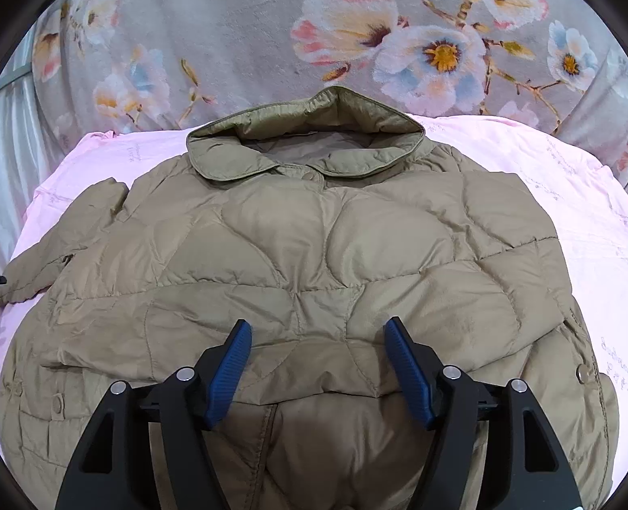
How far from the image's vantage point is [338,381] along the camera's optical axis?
96 millimetres

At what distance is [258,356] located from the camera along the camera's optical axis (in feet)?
0.36

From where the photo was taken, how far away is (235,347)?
9.3 cm

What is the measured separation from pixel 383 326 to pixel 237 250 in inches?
4.03

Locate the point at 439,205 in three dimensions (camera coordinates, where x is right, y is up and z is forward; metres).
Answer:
(0.094, 0.038, 0.169)

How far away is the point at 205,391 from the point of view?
0.220 ft

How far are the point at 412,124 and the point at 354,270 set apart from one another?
16.7 cm

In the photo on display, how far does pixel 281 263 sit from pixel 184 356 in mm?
78

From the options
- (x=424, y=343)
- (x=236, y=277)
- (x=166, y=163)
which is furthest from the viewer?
(x=166, y=163)

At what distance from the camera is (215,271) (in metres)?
0.15

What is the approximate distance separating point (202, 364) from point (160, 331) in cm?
6.2

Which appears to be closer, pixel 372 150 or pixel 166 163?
pixel 372 150

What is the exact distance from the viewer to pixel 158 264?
0.16 m

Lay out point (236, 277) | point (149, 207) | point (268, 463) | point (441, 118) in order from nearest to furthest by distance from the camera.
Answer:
point (268, 463) → point (236, 277) → point (149, 207) → point (441, 118)

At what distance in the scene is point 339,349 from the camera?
109 mm

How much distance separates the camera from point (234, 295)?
13.3 cm

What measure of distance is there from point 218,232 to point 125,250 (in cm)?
9.7

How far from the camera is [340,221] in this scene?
168 mm

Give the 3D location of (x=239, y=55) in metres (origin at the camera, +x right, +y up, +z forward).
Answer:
(-0.133, 0.352, 0.322)

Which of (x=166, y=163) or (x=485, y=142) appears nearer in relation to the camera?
(x=166, y=163)

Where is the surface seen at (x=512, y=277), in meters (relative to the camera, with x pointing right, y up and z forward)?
(0.121, -0.013, 0.117)

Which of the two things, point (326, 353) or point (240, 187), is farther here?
point (240, 187)

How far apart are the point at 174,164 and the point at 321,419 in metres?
0.33
